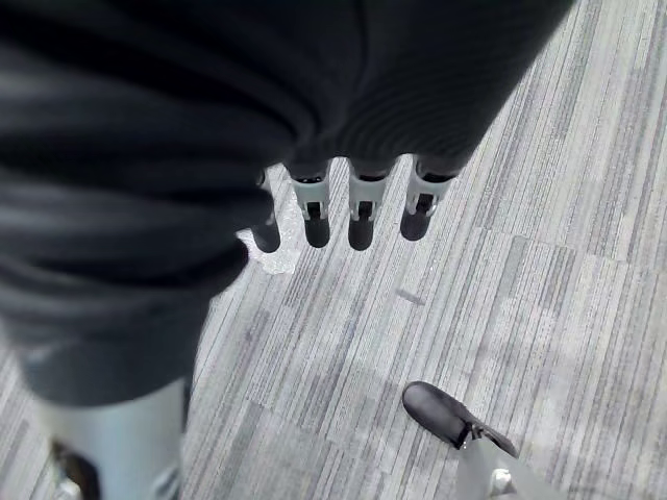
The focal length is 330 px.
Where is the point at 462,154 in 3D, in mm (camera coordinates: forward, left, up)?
(96, -42, 32)

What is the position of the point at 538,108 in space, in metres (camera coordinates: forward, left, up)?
(0.688, -0.463, 0.329)

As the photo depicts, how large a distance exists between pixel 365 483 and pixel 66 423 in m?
0.633

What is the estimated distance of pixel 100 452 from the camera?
8.0 centimetres

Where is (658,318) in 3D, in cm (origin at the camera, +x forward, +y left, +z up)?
(54.9, -57.8, -8.9)

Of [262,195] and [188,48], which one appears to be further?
[262,195]

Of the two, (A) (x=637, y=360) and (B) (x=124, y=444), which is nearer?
(B) (x=124, y=444)

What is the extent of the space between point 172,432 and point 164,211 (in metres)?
0.069

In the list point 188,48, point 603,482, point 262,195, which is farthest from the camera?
point 603,482

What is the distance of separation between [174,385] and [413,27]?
95 millimetres

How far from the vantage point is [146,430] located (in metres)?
0.084

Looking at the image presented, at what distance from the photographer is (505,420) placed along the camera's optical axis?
56.2cm

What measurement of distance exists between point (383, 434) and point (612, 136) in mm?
726

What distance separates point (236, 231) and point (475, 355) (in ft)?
2.068

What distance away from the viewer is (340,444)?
61.2 cm

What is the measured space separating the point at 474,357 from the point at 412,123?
24.20 inches

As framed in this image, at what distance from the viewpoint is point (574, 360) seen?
563 mm

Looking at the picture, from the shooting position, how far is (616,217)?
603 millimetres

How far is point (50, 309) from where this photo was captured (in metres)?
0.057

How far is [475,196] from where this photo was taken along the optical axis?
67.2 cm

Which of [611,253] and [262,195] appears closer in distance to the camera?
[262,195]

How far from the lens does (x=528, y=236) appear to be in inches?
24.77

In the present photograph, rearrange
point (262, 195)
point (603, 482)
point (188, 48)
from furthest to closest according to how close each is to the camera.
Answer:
point (603, 482) → point (262, 195) → point (188, 48)
